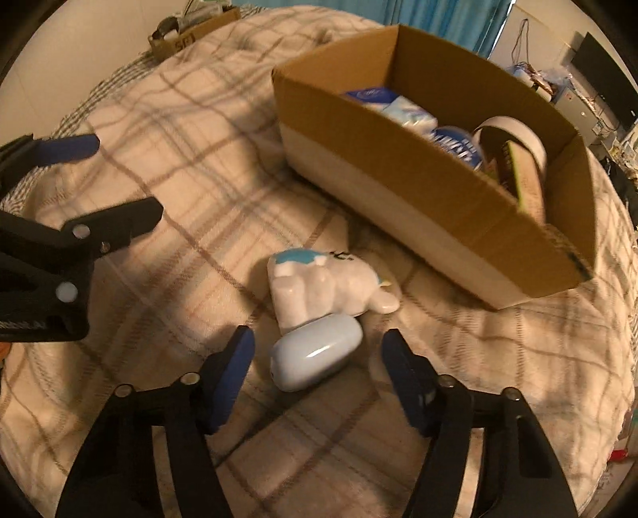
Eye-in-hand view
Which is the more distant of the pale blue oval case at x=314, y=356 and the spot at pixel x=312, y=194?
The spot at pixel x=312, y=194.
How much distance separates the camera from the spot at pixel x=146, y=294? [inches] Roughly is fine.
Approximately 4 inches.
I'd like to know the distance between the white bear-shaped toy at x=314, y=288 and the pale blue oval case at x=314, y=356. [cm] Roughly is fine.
Approximately 3 centimetres.
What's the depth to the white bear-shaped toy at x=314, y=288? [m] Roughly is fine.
Approximately 0.11 metres.
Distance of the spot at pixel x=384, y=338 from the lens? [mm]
Approximately 103 millimetres.
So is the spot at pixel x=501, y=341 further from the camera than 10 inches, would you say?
No.
